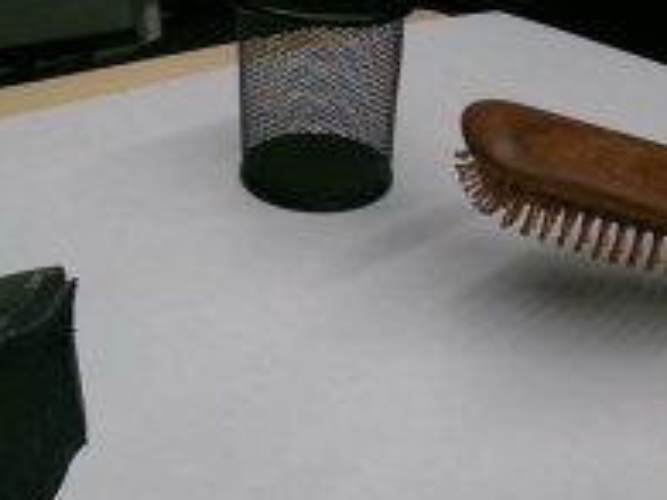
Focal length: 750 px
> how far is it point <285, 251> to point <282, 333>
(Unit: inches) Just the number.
2.4
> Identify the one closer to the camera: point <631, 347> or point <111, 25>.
point <631, 347>
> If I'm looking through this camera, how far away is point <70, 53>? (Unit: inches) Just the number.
87.1
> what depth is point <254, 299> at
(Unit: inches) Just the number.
12.6
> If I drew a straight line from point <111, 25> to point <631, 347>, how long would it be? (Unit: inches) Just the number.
71.6
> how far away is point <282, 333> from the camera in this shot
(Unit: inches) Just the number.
11.9
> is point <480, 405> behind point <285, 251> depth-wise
no
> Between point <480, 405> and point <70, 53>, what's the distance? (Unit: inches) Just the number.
86.2
